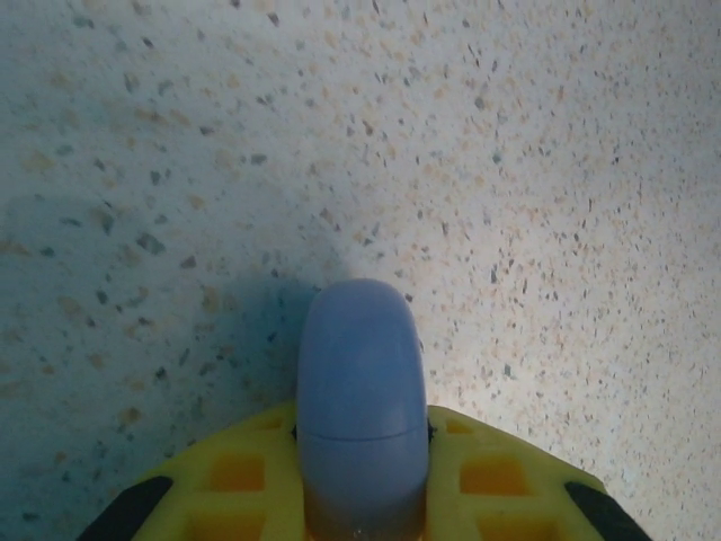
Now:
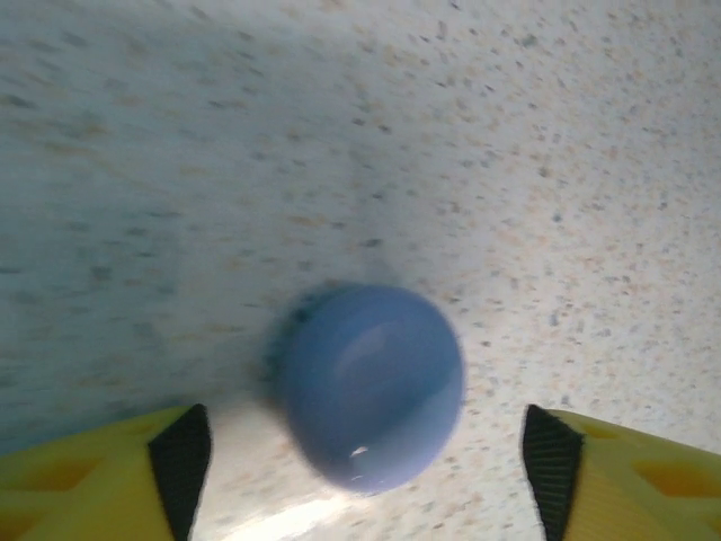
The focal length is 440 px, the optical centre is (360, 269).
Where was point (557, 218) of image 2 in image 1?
[496, 158]
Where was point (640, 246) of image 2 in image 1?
[591, 202]
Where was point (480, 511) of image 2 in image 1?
hidden
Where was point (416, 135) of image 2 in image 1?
[317, 33]
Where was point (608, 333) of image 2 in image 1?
[556, 296]
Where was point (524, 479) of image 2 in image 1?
hidden
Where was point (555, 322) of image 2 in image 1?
[495, 279]
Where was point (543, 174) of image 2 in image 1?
[479, 105]
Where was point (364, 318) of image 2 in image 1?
moved
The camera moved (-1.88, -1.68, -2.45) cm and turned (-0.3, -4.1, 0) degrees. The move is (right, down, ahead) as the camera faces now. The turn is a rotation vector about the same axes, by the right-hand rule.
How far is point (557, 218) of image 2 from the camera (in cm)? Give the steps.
In image 1: (496, 158)
Lens distortion: small
With the camera's turn undone = (496, 158) rotated by (0.3, 4.1, 0) degrees = (532, 153)
Parallax in y = 153 - 218 = -65 px
Pixels from centre = 153 - 269 = -116 px
Depth = (focal length * move down - pixels from centre * move ahead) / parallax = (440 * (-1.68) - (-116) * (-2.45)) / (-65) = (-739.2 - 284.2) / (-65) = -1023.4 / (-65) = 15.7 cm
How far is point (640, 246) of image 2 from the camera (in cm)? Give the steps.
In image 1: (591, 202)
Lens distortion: small
With the camera's turn undone = (591, 202) rotated by (0.3, 4.1, 0) degrees = (633, 197)
Parallax in y = 197 - 246 = -49 px
Pixels from centre = 197 - 269 = -72 px
Depth = (focal length * move down - pixels from centre * move ahead) / parallax = (440 * (-1.68) - (-72) * (-2.45)) / (-49) = (-739.2 - 176.4) / (-49) = -915.6 / (-49) = 18.7 cm
